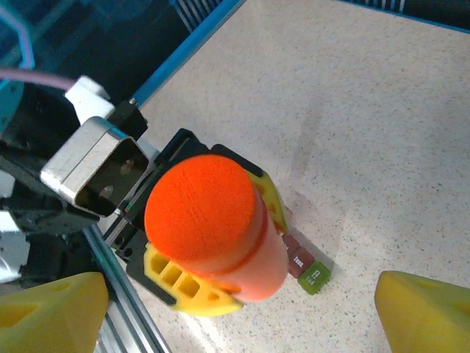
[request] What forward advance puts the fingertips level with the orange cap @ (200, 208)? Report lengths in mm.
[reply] About 32 mm, forward only.
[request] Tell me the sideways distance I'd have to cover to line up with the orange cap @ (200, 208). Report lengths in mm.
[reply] 16 mm left, roughly.
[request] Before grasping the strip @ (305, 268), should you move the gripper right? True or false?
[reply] True
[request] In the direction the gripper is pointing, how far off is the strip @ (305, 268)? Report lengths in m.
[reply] Approximately 0.232 m.
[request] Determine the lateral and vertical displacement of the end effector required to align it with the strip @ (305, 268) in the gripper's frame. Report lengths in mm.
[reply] Go 92 mm right and 212 mm down.
